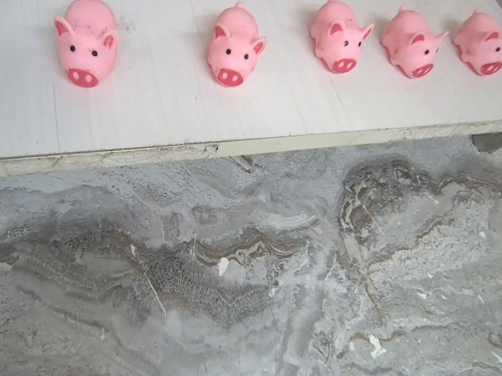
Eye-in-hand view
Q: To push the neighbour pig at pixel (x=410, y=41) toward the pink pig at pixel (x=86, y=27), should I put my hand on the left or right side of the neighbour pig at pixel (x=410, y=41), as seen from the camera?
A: Right.
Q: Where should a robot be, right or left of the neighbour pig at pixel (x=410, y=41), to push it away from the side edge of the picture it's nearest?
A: Right.
